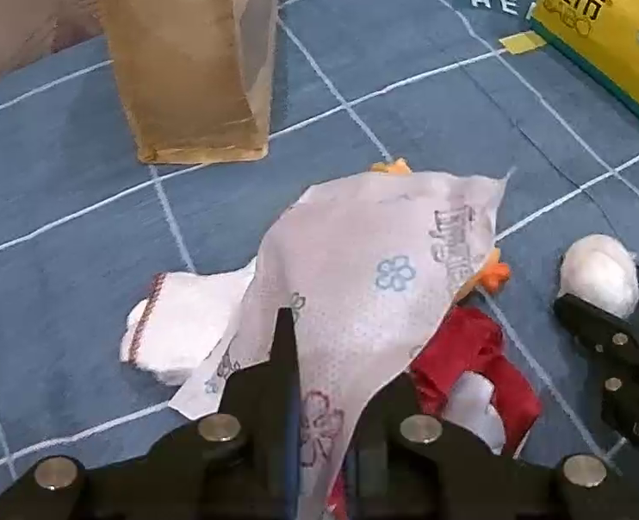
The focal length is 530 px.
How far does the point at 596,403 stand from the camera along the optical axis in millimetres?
224

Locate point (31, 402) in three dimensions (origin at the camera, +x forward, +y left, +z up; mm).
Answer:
(230, 142, -76)

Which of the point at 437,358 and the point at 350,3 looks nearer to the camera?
the point at 437,358

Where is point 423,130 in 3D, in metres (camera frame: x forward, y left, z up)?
(0.307, -0.063, 0.077)

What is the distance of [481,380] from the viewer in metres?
0.20

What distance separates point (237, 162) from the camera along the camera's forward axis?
11.84 inches

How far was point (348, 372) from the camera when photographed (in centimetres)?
10.3

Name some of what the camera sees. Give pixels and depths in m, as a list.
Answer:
- blue checked bed [26,191]: 0.293 m
- patterned tissue pack [370,277]: 0.112 m

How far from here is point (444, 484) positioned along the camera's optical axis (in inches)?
2.80

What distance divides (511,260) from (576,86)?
15.8 centimetres

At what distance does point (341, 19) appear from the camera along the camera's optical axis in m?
0.36

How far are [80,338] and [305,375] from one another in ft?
0.61

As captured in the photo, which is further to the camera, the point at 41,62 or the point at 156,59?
the point at 41,62

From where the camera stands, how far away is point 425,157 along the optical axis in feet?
0.97

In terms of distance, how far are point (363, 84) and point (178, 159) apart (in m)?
0.13

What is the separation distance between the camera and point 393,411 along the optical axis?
0.294ft

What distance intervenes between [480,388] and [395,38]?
0.26 m

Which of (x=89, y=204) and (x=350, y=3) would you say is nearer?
(x=89, y=204)
